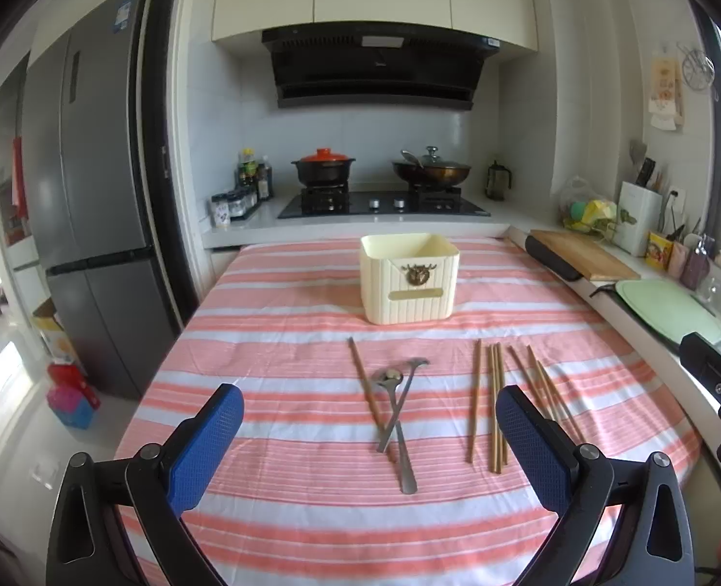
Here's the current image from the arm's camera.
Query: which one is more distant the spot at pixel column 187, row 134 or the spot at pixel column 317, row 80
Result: the spot at pixel column 317, row 80
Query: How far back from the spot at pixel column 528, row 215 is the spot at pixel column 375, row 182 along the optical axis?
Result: about 33.9 cm
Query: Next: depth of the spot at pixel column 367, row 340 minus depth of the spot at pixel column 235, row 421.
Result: about 38.9 cm
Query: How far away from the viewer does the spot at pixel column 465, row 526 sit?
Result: about 21.3 cm
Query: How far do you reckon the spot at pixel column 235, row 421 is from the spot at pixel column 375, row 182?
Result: about 142.6 cm
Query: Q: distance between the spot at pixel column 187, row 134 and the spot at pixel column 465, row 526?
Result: about 108.0 cm
